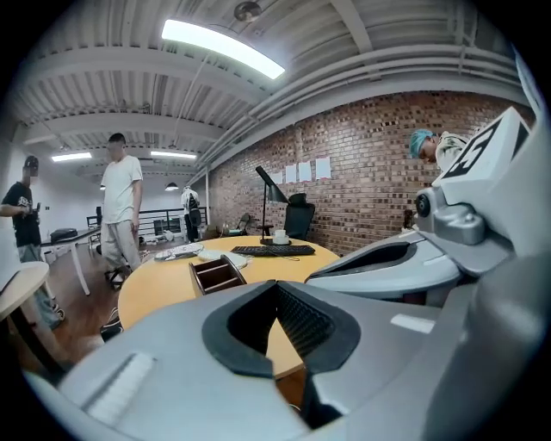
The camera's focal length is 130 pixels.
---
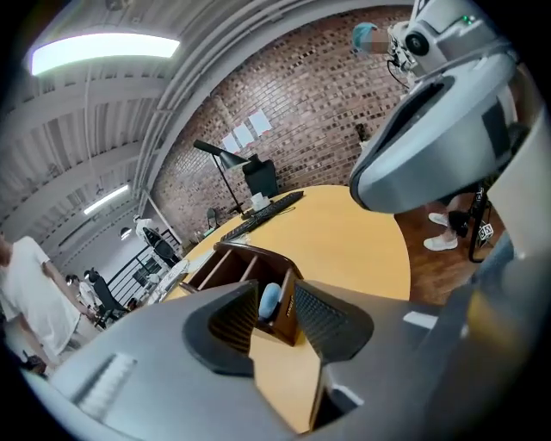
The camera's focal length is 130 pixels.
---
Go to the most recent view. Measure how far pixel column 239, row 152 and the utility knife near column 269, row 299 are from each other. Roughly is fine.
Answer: 7 ft
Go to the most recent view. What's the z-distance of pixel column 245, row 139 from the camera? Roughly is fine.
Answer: 5 ft
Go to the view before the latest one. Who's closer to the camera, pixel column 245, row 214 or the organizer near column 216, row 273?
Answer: the organizer near column 216, row 273
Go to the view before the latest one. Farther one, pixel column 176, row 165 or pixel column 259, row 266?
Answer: pixel column 176, row 165
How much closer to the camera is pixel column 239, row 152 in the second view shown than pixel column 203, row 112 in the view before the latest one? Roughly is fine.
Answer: 1 ft
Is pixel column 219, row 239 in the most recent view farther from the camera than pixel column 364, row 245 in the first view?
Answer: no
